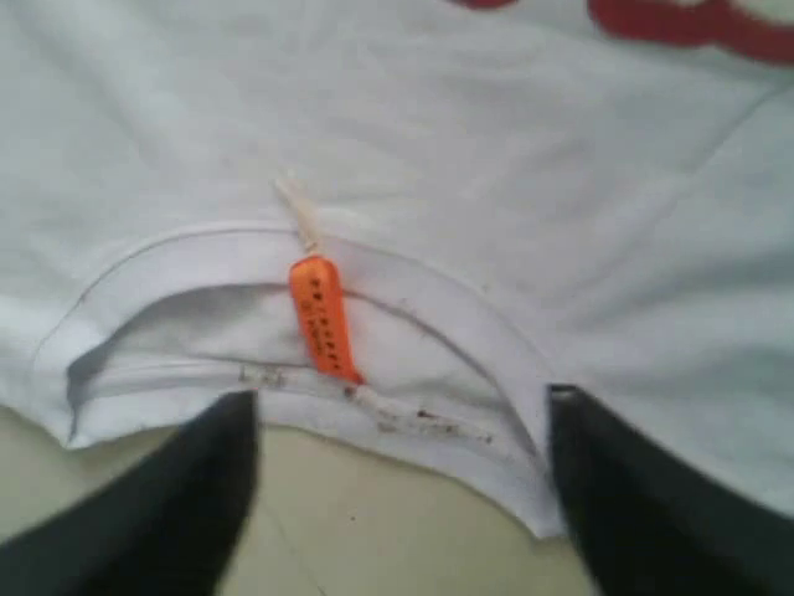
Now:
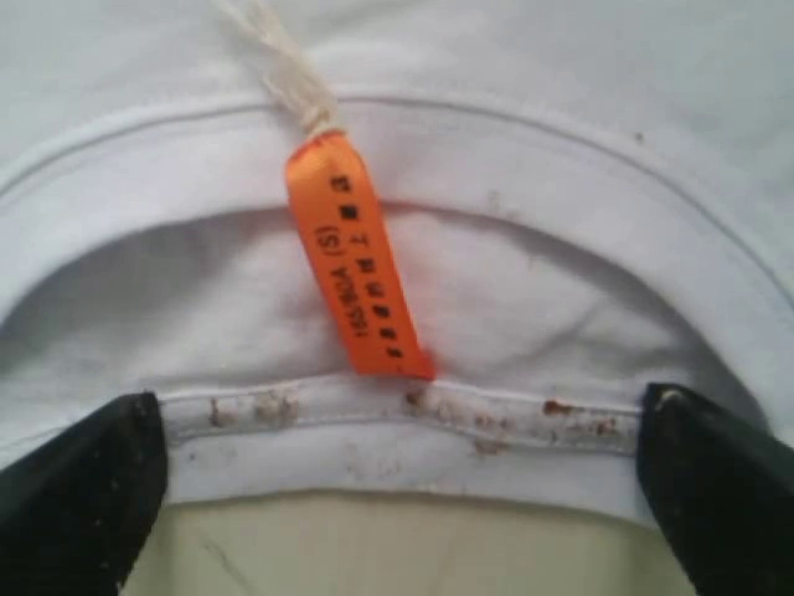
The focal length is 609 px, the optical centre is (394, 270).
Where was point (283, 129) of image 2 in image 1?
[298, 245]
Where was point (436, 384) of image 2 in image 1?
[360, 388]
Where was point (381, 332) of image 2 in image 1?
[329, 355]
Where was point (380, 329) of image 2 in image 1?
[329, 353]
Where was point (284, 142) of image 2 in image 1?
[297, 252]
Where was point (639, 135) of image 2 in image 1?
[485, 287]
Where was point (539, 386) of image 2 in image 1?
[416, 402]
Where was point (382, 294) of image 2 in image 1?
[332, 337]
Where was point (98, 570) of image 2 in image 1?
on the gripper
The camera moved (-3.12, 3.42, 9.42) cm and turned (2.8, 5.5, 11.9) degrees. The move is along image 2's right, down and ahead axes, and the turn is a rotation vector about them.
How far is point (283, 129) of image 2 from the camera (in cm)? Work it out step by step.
Match in image 1: (298, 245)
Lens distortion: small
Corrected for the turn = (298, 245) rotated by (-2.8, -5.5, -11.9) degrees = (237, 301)
Parallax in y = 301 - 129 = 172 px
Pixels from centre = 301 - 270 = 31 px
Depth = (focal length * move down - pixels from centre * move ahead) / parallax = (609 * 3.42 - 31 * 9.42) / 172 = (2082.78 - 292.02) / 172 = 1790.76 / 172 = 10.4 cm
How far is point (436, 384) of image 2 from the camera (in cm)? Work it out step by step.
Match in image 1: (360, 388)
Lens distortion: small
Corrected for the turn = (360, 388) rotated by (-2.8, -5.5, -11.9) degrees = (329, 431)
Parallax in x = 329 - 436 = -107 px
Pixels from centre = 329 - 394 = -65 px
Depth = (focal length * move right - pixels from centre * move ahead) / parallax = (609 * (-3.12) - (-65) * 9.42) / (-107) = (-1900.08 - (-612.3)) / (-107) = -1287.78 / (-107) = 12.0 cm
